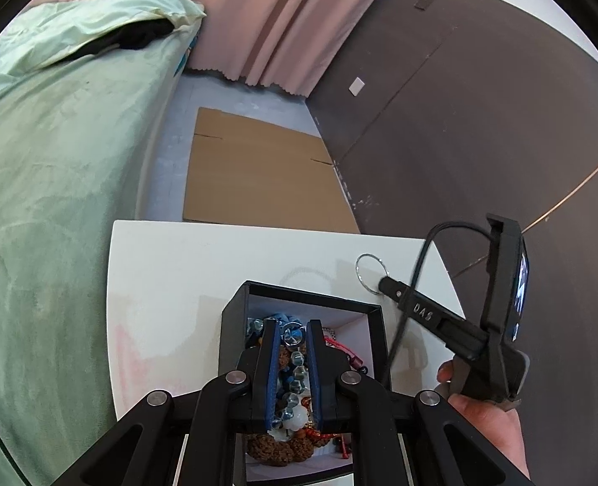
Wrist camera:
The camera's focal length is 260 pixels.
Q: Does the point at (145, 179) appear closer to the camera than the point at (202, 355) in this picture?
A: no
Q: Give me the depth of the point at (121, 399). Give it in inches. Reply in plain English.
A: Close to 4.3 inches.
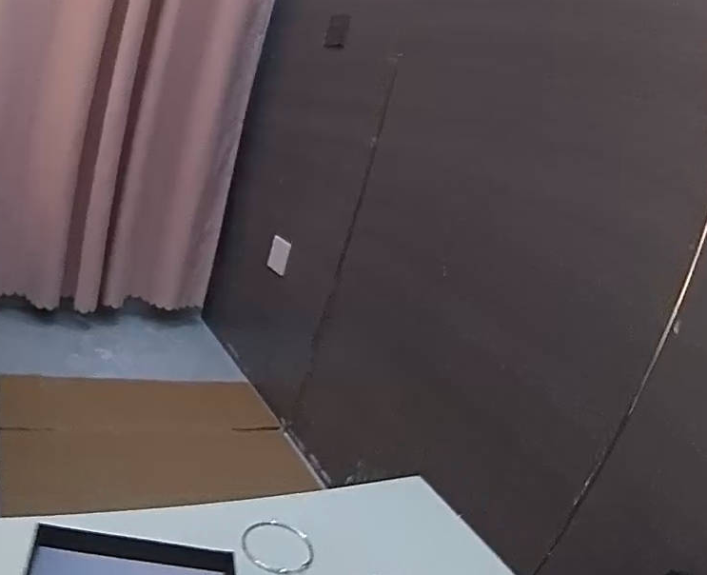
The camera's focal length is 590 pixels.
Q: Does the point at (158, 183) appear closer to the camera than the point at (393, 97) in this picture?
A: no
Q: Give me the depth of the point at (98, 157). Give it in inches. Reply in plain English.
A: Close to 57.4 inches.
